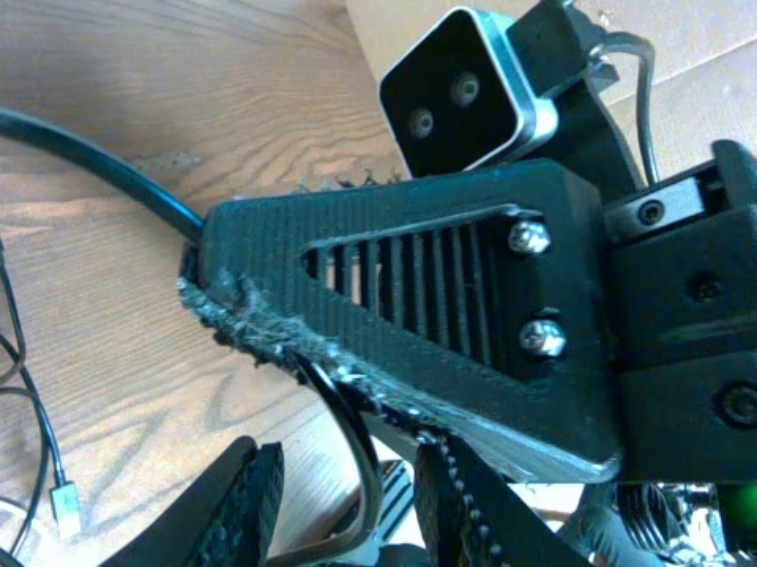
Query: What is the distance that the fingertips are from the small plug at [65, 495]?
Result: 37 centimeters
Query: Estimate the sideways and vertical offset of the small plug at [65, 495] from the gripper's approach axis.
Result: left 21 centimeters; down 23 centimeters
